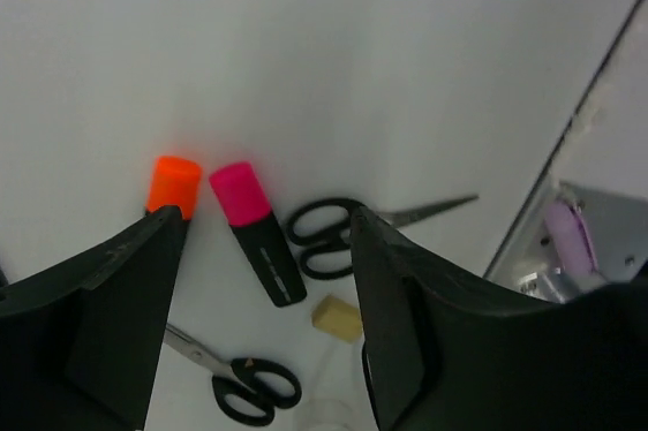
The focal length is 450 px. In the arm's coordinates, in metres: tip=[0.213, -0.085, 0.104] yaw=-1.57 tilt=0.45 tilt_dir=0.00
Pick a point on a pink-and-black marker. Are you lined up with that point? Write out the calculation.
Pink-and-black marker: at (251, 220)
Spot straight below the gripper: (271, 114)
Error right in the picture ≈ -0.013 m
Error up in the picture ≈ -0.059 m
Picture right, in the arm's axes = (cos(yaw), sin(yaw)) = (cos(-1.57), sin(-1.57)) = (0.001, -1.000)
Picture up, in the arm's axes = (-sin(yaw), cos(yaw)) = (1.000, 0.001)
Move = error right × picture right + error up × picture up = -0.013 × (0.001, -1.000) + (-0.059) × (1.000, 0.001) = (-0.059, 0.013) m
Goal = tip + move = (0.213, -0.085) + (-0.059, 0.013) = (0.154, -0.072) m
Distance to move = √((-0.059)² + 0.013²) = 0.060 m
Lined up (within 0.02 m)? 0.060 ≥ 0.02, so no
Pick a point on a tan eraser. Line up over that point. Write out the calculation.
Tan eraser: at (337, 318)
Spot straight below the gripper: (271, 114)
Error right in the picture ≈ 0.040 m
Error up in the picture ≈ -0.140 m
Picture right, in the arm's axes = (cos(yaw), sin(yaw)) = (cos(-1.57), sin(-1.57)) = (0.001, -1.000)
Picture up, in the arm's axes = (-sin(yaw), cos(yaw)) = (1.000, 0.001)
Move = error right × picture right + error up × picture up = 0.040 × (0.001, -1.000) + (-0.140) × (1.000, 0.001) = (-0.140, -0.040) m
Goal = tip + move = (0.213, -0.085) + (-0.140, -0.040) = (0.073, -0.125) m
Distance to move = √((-0.140)² + (-0.040)²) = 0.146 m
Lined up before the move (within 0.02 m)? 0.146 ≥ 0.02, so no
